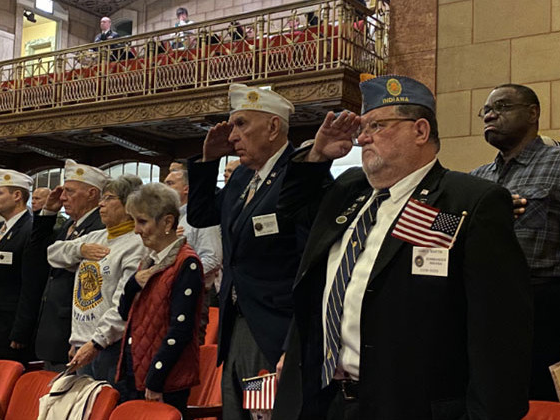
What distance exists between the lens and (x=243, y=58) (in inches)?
411

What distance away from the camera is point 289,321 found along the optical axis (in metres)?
2.46

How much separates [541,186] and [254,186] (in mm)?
980

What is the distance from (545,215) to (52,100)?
1122 cm

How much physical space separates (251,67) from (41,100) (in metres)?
4.25

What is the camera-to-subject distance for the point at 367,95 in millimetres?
2010

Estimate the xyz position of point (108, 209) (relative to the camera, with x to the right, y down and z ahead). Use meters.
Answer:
(-0.82, 0.00, 3.61)

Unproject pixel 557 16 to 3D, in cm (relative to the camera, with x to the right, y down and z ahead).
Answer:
(267, -186, 725)

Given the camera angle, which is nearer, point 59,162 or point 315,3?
point 315,3

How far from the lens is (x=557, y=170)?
8.15ft

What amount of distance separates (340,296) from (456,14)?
6515 millimetres

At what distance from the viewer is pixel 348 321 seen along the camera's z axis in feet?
6.00

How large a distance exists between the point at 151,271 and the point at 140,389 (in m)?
0.48

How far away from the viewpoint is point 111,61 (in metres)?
12.5

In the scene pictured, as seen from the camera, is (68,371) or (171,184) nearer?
(68,371)

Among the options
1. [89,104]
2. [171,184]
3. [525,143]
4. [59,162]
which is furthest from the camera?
[59,162]

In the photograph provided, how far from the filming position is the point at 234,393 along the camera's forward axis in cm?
258

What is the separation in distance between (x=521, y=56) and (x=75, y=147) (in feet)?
29.5

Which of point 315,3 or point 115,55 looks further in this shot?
point 115,55

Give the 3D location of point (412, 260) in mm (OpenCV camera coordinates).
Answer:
(309, 118, 1758)

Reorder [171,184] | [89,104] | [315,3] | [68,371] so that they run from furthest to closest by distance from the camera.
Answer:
[89,104], [315,3], [171,184], [68,371]

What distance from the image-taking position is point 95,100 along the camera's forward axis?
11844mm

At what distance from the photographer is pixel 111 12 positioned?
66.1ft
